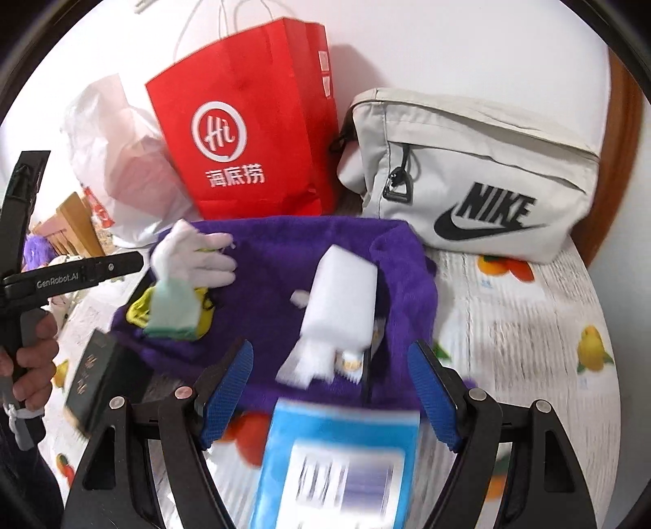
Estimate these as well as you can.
1. Guess how far the light grey Nike pouch is from the lens.
Approx. 205 mm.
2. How far into the scene is the white label, counting from the camera?
Approx. 109 mm.
3. width of the white foam block?
Approx. 54 mm.
4. Find the depth of the crumpled white tissue.
Approx. 194 mm.
